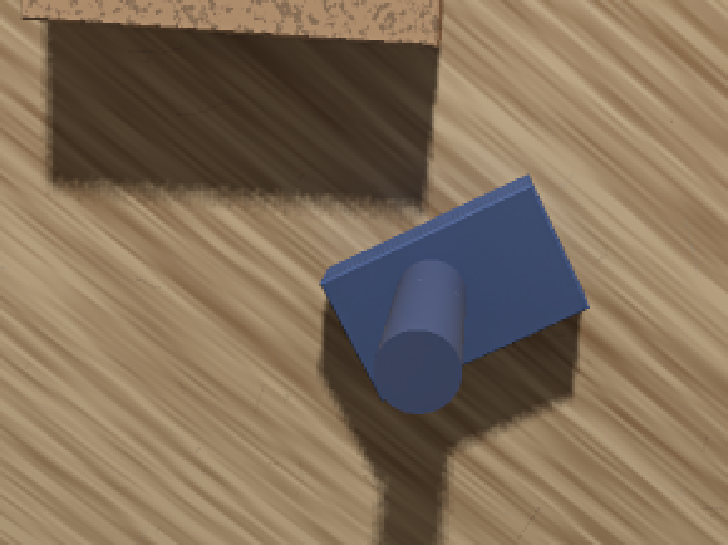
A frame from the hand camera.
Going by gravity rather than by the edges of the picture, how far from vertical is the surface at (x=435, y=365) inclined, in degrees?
90
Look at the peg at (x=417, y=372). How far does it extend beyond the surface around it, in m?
0.061
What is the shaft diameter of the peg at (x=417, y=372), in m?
0.019
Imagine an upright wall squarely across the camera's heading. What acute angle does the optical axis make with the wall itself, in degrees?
16
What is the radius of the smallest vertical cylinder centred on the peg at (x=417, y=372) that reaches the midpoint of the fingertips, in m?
0.015
